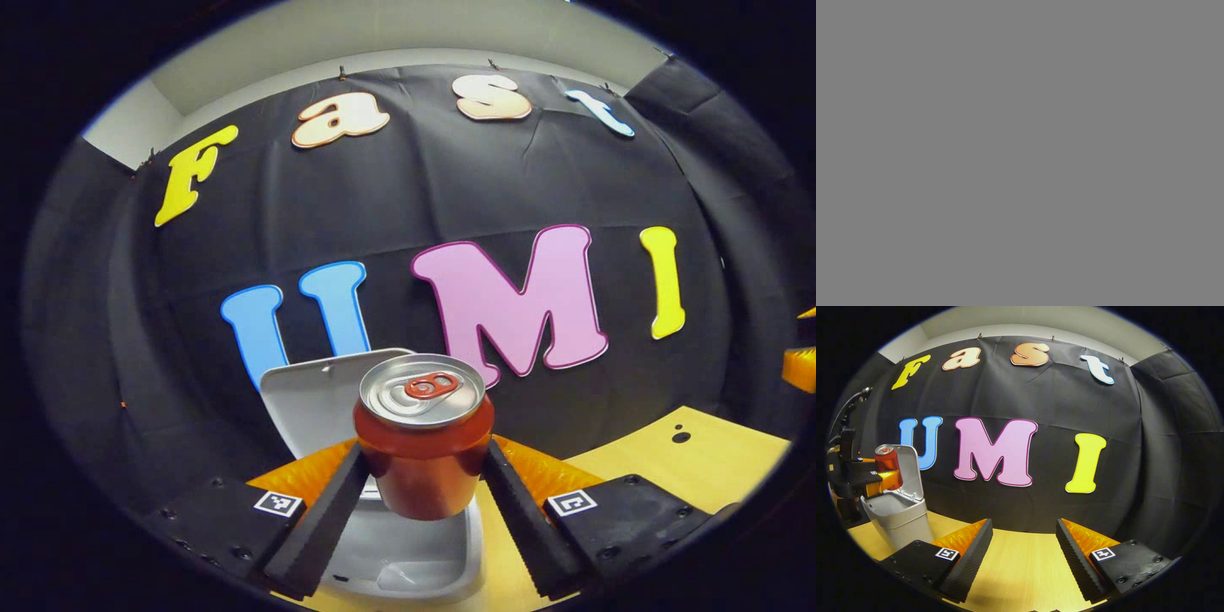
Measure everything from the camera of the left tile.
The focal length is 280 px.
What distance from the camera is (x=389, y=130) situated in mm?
460

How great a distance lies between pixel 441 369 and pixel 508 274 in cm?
39.1

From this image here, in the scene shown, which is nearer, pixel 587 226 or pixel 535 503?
pixel 535 503

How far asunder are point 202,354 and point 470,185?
73.3cm

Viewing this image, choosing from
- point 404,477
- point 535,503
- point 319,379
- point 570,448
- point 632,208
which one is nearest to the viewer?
point 535,503

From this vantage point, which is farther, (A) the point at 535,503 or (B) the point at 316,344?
(B) the point at 316,344

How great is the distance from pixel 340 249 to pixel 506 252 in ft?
0.994

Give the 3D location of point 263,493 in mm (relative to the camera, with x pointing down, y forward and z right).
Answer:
(76, 65, -55)

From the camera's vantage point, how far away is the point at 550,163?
17.03 inches

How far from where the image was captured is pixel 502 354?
46.7 cm

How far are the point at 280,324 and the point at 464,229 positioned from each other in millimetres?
404

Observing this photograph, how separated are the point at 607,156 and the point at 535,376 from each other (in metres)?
0.610

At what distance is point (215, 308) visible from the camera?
19.65 inches

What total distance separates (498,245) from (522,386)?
0.311m

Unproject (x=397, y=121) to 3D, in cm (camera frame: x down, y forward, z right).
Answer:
(-45.3, 45.8, -3.2)

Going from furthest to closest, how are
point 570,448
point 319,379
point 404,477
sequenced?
point 570,448 → point 319,379 → point 404,477

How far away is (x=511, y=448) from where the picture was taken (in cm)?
10.9

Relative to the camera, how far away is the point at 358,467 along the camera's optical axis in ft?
0.351

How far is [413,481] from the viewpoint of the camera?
97 millimetres

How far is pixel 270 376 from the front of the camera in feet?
0.794

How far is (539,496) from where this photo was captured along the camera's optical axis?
6.6cm

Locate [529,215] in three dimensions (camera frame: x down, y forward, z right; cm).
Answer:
(-19.8, 44.7, 22.6)

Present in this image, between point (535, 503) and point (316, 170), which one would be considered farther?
point (316, 170)
